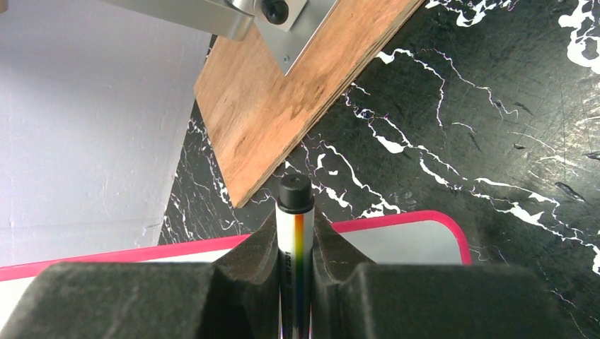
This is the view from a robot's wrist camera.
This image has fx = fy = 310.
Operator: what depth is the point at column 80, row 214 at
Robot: Looks like 20.8 inches.
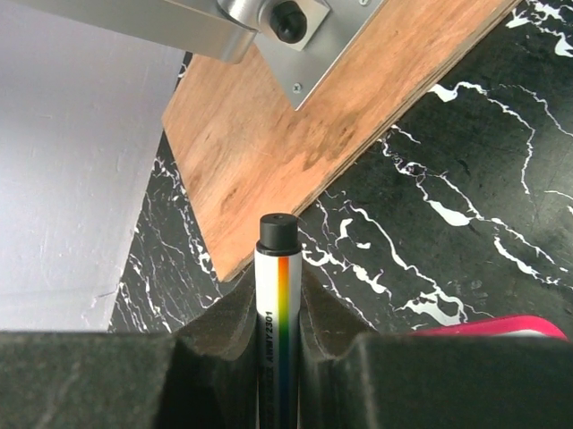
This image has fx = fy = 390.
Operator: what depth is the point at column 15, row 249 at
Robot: Looks like 19.0 inches.
